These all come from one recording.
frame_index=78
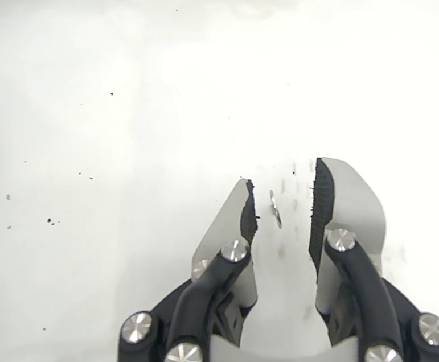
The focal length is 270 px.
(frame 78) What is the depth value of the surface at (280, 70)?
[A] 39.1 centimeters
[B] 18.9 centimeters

[B]

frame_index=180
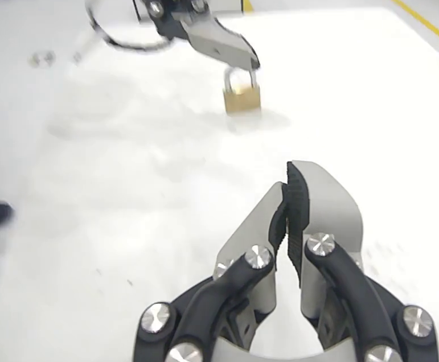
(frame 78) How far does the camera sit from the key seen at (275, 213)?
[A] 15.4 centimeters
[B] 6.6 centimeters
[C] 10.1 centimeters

[A]

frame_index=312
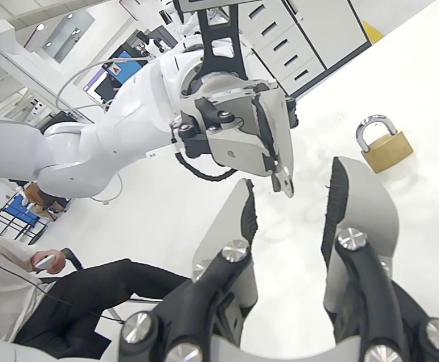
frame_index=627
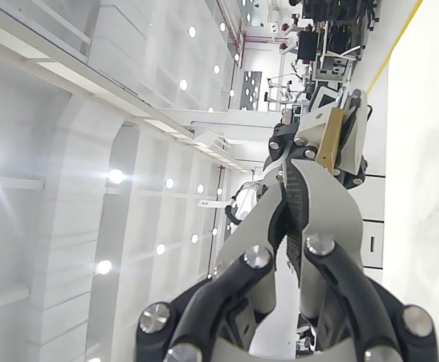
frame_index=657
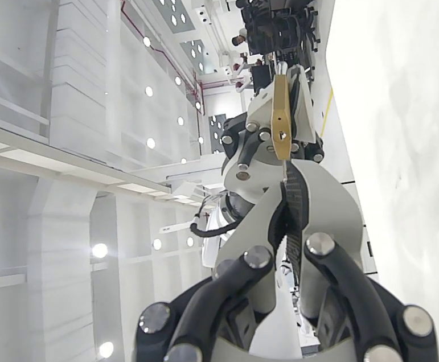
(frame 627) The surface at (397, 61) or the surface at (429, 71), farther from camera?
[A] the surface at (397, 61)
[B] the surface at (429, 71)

[A]

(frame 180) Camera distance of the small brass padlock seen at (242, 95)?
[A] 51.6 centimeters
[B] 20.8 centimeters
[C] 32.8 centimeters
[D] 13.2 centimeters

[C]

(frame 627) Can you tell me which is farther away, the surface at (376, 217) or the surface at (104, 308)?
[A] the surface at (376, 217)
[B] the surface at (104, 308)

[B]

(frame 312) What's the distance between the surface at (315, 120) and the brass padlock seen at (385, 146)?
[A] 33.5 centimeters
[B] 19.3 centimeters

[B]

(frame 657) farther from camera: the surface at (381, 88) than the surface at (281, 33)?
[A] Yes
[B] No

[B]

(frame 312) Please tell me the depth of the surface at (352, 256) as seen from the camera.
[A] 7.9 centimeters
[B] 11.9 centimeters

[A]

